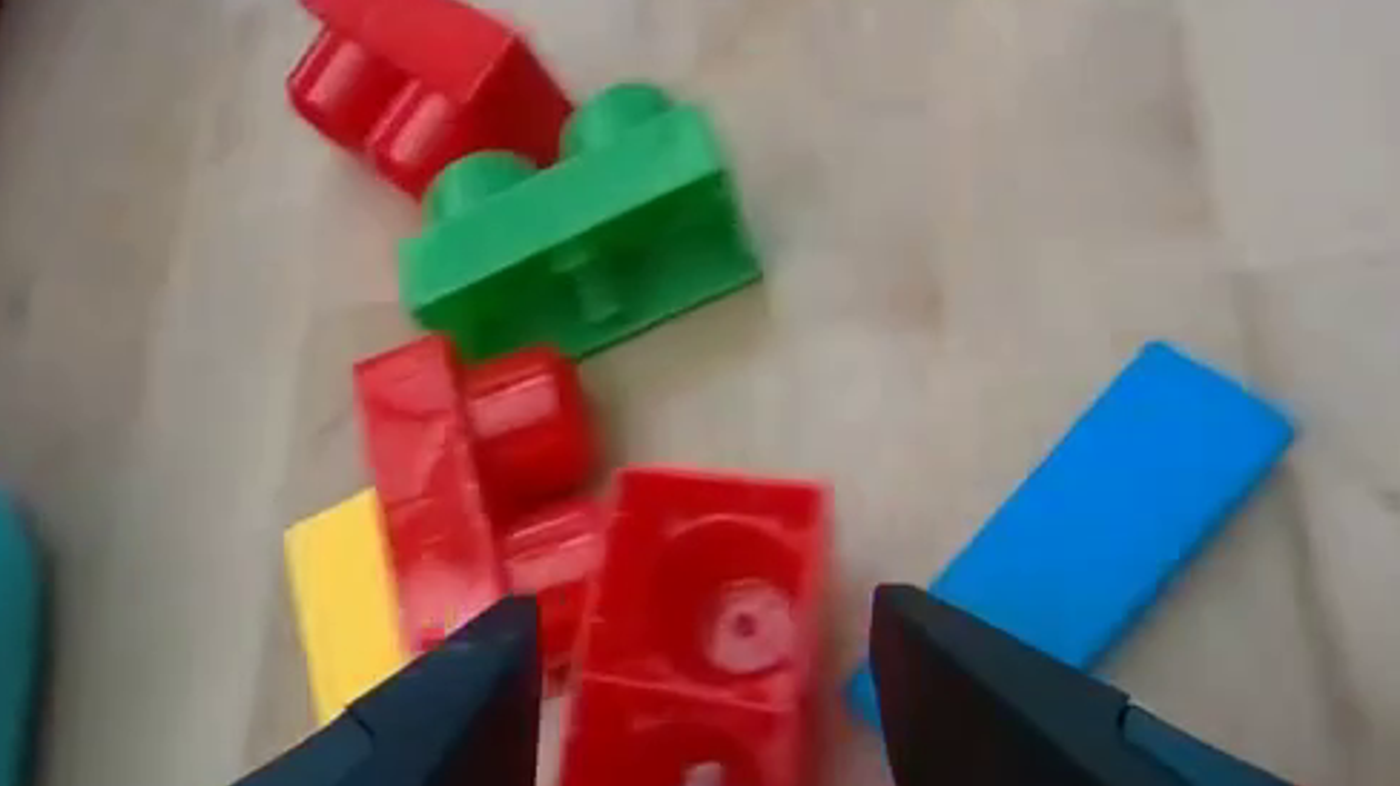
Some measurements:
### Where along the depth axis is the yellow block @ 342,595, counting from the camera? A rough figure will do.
roughly 17cm

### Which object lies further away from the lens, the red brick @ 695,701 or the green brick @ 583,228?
the green brick

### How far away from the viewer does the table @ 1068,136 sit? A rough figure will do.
roughly 17cm

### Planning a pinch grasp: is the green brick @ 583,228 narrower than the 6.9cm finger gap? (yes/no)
yes

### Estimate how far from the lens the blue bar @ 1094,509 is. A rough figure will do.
roughly 14cm

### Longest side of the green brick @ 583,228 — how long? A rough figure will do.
roughly 6cm

